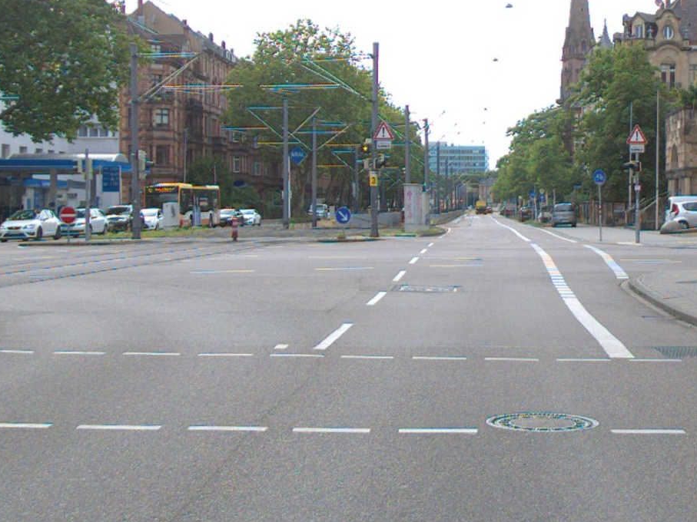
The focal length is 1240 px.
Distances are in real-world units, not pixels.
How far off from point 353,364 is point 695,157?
204 ft

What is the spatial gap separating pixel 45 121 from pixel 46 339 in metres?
65.6

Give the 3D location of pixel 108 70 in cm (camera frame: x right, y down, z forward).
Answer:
(-1463, -1122, 7838)

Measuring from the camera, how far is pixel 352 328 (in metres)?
15.2

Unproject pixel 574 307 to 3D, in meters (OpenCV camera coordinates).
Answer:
(3.52, 0.70, 19.21)

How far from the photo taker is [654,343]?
527 inches

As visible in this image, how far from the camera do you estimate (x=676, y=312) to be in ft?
59.7

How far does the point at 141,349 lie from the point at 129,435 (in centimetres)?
473

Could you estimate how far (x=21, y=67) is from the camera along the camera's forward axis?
7292 cm

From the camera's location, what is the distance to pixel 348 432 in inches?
319

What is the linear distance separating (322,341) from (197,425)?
5.35 metres

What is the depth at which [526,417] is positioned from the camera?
8.64 metres

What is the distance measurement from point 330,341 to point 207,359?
85.7 inches

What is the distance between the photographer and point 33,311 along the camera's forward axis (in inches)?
686

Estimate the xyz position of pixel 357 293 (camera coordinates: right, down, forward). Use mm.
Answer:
(168, 521, 21332)

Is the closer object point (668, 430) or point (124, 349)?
point (668, 430)

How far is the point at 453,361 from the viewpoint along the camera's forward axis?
1193cm

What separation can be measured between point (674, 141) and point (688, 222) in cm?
1190

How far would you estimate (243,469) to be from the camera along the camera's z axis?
7.19 metres
